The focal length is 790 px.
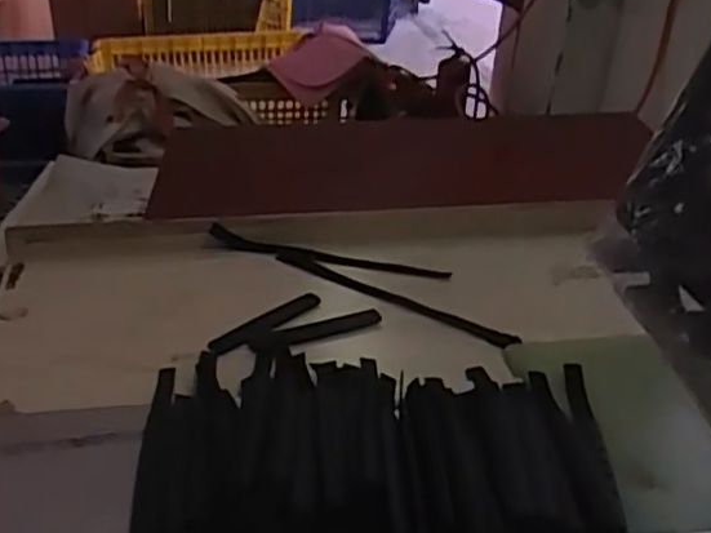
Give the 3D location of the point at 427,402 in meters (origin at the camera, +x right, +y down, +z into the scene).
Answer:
(0.050, 0.096, 0.561)

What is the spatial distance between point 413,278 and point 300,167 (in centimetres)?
55.1

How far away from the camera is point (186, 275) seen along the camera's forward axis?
0.699 meters

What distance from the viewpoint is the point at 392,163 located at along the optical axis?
126.6 centimetres

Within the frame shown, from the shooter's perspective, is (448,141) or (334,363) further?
(448,141)

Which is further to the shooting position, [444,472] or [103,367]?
[103,367]

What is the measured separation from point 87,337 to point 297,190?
2.388ft

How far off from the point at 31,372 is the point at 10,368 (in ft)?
0.054

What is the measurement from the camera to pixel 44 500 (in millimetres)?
455

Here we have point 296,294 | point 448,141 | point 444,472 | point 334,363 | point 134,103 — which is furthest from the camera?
point 134,103

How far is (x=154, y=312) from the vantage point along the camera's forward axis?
25.43 inches

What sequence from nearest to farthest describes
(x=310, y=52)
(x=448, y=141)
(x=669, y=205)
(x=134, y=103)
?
(x=669, y=205)
(x=448, y=141)
(x=134, y=103)
(x=310, y=52)

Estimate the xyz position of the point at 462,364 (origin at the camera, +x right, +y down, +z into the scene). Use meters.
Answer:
(0.081, 0.076, 0.615)

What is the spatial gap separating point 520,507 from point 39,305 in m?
0.416

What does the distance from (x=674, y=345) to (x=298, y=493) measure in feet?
0.948

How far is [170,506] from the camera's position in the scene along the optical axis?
45.3cm

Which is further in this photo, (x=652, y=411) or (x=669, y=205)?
(x=652, y=411)

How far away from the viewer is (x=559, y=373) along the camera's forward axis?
0.603 m

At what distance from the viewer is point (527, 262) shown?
0.766 metres

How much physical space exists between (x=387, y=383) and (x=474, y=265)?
229mm

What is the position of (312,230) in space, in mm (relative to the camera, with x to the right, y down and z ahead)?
(-41, -34, 756)

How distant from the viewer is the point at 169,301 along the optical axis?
0.661m

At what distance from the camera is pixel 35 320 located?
0.621 meters
